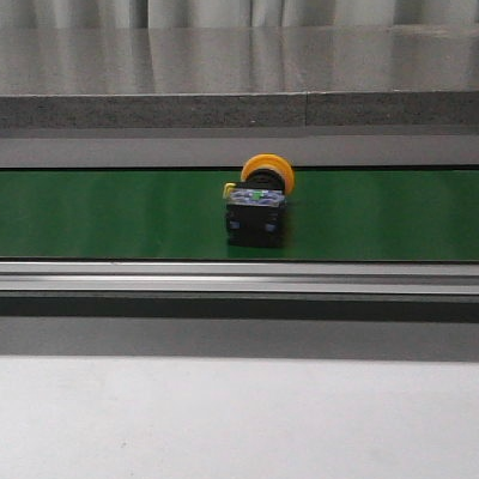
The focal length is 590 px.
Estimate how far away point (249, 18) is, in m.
1.216
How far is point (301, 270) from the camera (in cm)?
35.9
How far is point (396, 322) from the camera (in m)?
0.409
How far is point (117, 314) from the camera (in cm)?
42.3
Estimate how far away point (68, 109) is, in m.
0.657
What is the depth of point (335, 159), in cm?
68.5
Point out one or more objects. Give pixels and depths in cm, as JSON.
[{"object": "green belt conveyor", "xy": [158, 231], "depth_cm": 39.1}]
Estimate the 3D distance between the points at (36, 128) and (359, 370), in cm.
47.9
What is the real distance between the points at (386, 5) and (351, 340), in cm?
100.9
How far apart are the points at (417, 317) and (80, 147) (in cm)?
43.8
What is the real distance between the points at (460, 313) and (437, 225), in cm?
7.3
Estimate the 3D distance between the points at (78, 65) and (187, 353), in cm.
103.6
